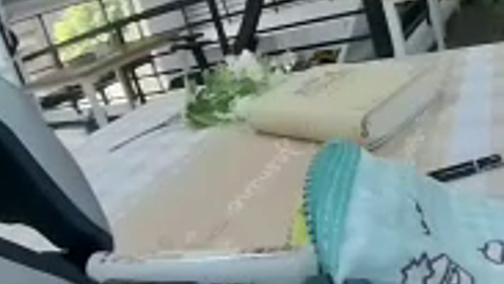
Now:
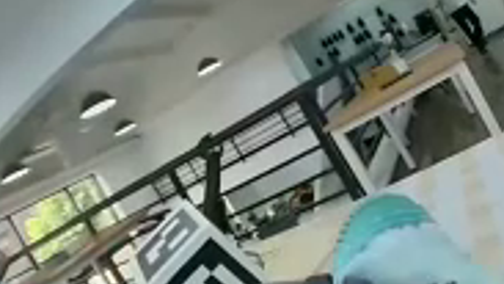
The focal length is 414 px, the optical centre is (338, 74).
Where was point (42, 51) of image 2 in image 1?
out of view
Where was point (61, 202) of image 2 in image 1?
[92, 11]
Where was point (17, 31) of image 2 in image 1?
out of view
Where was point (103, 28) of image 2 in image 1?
out of view
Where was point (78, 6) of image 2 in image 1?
out of view
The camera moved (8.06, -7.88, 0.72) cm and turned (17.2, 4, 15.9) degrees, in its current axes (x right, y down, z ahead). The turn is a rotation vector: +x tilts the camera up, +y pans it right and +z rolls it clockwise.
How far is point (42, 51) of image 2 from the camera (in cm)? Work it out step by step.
In image 1: out of view, so can't triangulate
Depth ~ 321.6 cm
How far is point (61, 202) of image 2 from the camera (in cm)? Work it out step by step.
In image 1: (92, 11)
Lens distortion: too large to triangulate
Depth ~ 448.2 cm
